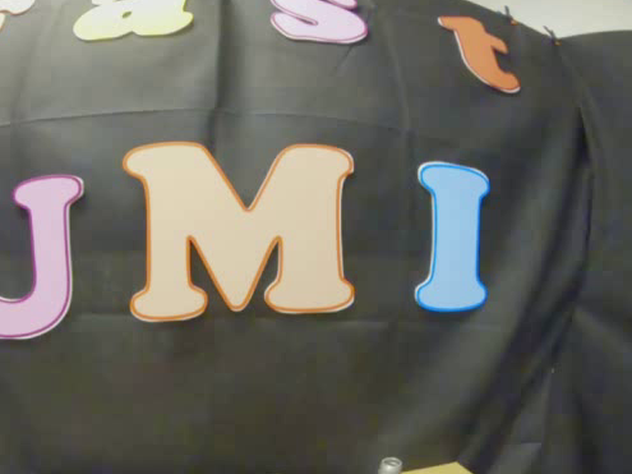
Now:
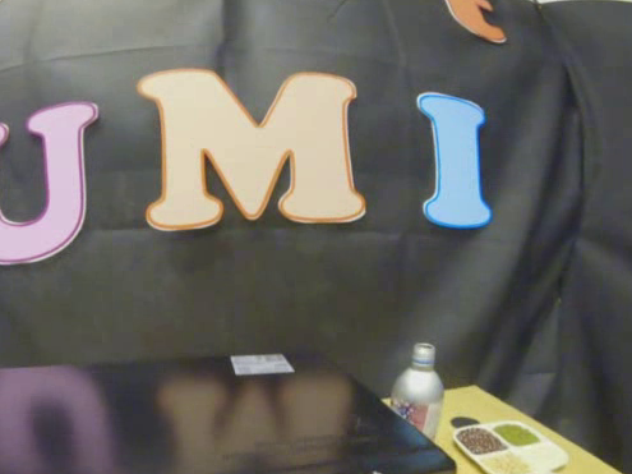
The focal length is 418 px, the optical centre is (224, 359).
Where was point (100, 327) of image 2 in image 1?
[86, 407]
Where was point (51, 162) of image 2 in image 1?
[38, 240]
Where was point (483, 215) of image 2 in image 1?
[477, 297]
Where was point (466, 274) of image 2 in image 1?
[454, 359]
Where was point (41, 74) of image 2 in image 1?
[28, 137]
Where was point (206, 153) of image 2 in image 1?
[191, 240]
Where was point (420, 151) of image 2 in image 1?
[417, 229]
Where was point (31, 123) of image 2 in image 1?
[17, 194]
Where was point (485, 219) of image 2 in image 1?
[480, 301]
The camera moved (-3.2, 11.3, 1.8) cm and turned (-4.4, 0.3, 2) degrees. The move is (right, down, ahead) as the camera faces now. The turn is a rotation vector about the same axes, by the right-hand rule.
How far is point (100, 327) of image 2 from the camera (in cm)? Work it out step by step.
Match in image 1: (86, 407)
Lens distortion: too large to triangulate
Depth by eye ≈ 68.5 cm
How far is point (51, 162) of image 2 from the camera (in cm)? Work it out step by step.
Match in image 1: (38, 240)
Lens distortion: too large to triangulate
Depth by eye ≈ 57.9 cm
